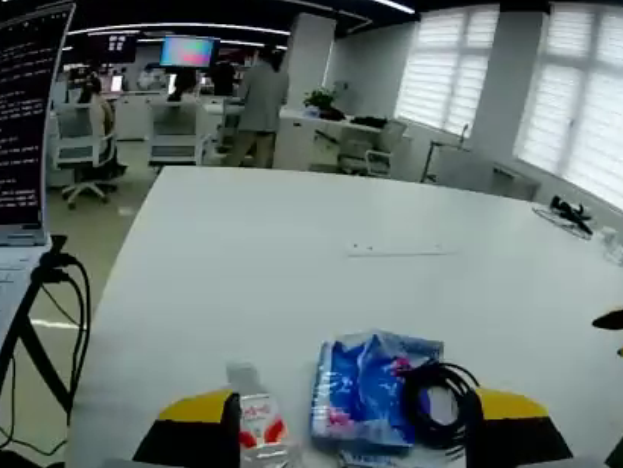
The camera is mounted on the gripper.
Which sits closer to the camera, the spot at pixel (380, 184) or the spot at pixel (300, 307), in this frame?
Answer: the spot at pixel (300, 307)
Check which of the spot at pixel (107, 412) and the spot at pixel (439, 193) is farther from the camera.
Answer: the spot at pixel (439, 193)
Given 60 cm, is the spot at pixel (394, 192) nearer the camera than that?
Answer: no
